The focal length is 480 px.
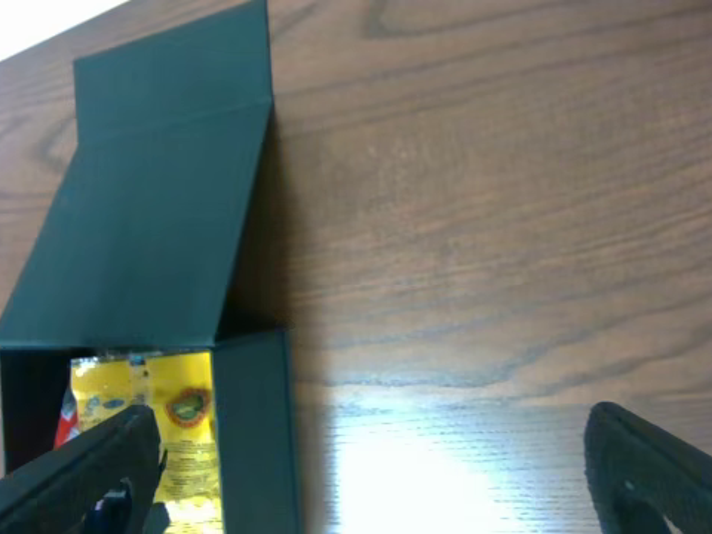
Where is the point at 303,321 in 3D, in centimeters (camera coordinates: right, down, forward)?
(-3.7, 3.8, 34.3)

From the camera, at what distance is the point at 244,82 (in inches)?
14.12

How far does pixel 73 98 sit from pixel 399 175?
31.6 centimetres

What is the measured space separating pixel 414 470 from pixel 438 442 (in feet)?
0.086

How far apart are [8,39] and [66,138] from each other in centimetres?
12.3

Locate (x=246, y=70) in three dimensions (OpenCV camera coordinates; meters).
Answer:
(-0.081, -0.146, 0.357)

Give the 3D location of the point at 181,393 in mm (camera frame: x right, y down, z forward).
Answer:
(-107, 78, 298)

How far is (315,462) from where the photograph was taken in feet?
1.120

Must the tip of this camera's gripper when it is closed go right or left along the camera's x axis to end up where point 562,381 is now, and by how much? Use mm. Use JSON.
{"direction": "right", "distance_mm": 119}

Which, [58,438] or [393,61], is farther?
[58,438]

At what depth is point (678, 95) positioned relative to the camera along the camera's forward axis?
252 mm

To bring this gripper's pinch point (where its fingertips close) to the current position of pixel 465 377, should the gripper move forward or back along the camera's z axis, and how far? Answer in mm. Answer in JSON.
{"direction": "forward", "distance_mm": 204}

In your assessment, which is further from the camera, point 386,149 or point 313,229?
point 313,229

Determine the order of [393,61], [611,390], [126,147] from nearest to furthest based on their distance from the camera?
1. [611,390]
2. [393,61]
3. [126,147]

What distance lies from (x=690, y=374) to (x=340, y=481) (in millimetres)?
226

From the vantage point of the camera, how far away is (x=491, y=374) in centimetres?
29.3

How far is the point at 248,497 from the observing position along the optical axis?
0.295m

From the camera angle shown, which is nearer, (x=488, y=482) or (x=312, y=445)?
(x=488, y=482)

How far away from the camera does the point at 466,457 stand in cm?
30.0

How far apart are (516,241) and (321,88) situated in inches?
6.68

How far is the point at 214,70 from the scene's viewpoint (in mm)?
369

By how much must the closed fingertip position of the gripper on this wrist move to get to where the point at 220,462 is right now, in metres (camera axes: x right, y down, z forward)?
(-0.079, 0.076, 0.180)

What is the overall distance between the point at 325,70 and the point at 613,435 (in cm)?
30.8

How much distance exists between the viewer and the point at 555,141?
10.90 inches

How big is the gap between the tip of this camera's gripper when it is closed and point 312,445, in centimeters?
26.6

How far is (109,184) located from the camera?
0.380m

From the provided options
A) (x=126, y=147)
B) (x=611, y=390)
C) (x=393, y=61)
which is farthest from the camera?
(x=126, y=147)
